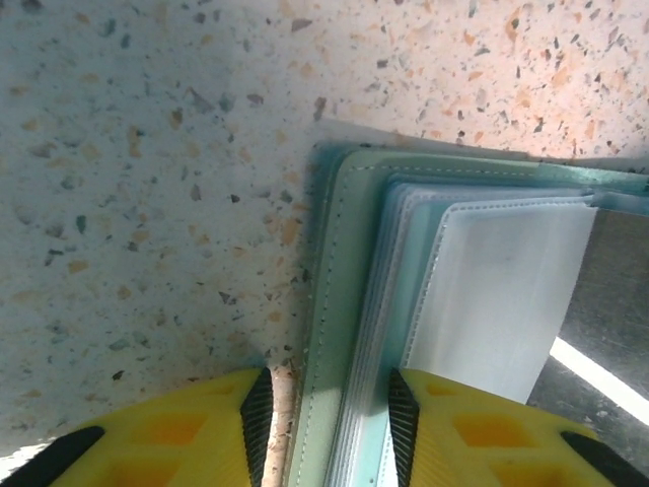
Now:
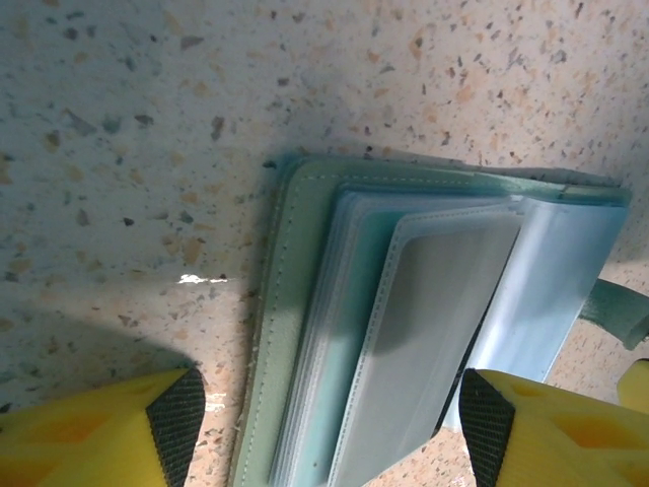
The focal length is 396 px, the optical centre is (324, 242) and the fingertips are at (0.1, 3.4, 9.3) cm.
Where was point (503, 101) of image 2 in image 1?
[601, 86]
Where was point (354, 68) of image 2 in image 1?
[450, 50]
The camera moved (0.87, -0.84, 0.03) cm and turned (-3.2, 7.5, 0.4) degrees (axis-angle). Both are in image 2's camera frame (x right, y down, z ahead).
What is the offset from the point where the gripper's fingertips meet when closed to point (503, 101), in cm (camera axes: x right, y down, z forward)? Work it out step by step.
In image 1: (601, 86)
Lens distortion: small
Without the rotation = (601, 86) rotated by (3.2, -7.5, -0.4) degrees = (534, 71)
Shift in x = 534 - 503 = 31 px
Pixels from centre = 534 - 324 = 210 px
Depth = (focal length * move right - pixels from centre * move ahead) / shift = (396 * 0.87 - 210 * 0.03) / 31 = (344.52 - 6.3) / 31 = 338.22 / 31 = 10.9 cm
Right of the camera = (x - centre x) * depth / focal length = (503 - 324) * 10.9 / 396 = 4.9 cm
Down from the camera = (y - centre y) * depth / focal length = (101 - 242) * 10.9 / 396 = -3.9 cm
From the fingertips = (right, down, depth) - fingertips = (4.9, -3.9, 10.9) - (0.1, 3.4, 9.3) = (4.8, -7.3, 1.6) cm
Between the fingers? no
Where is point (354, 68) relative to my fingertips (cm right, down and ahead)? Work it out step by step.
In image 1: (450, 50)
Lens distortion: small
Without the rotation = (450, 50) rotated by (3.2, -7.5, -0.4) degrees = (396, 28)
Shift in x = 396 - 354 = 42 px
Pixels from centre = 396 - 324 = 72 px
Depth = (focal length * move right - pixels from centre * move ahead) / shift = (396 * 0.87 - 72 * 0.03) / 42 = (344.52 - 2.16) / 42 = 342.36 / 42 = 8.2 cm
Right of the camera = (x - centre x) * depth / focal length = (354 - 324) * 8.2 / 396 = 0.6 cm
Down from the camera = (y - centre y) * depth / focal length = (68 - 242) * 8.2 / 396 = -3.6 cm
From the fingertips = (right, down, depth) - fingertips = (0.6, -3.6, 8.2) - (0.1, 3.4, 9.3) = (0.5, -7.0, -1.1) cm
Between the fingers? no
